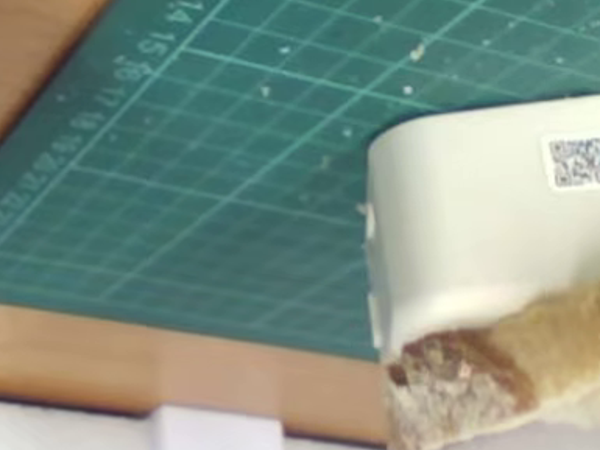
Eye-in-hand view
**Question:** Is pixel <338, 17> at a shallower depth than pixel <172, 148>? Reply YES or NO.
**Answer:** YES

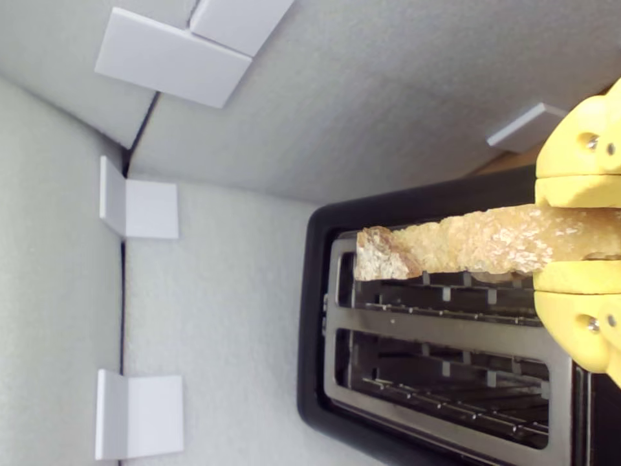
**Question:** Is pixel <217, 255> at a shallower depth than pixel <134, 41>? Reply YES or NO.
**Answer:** NO

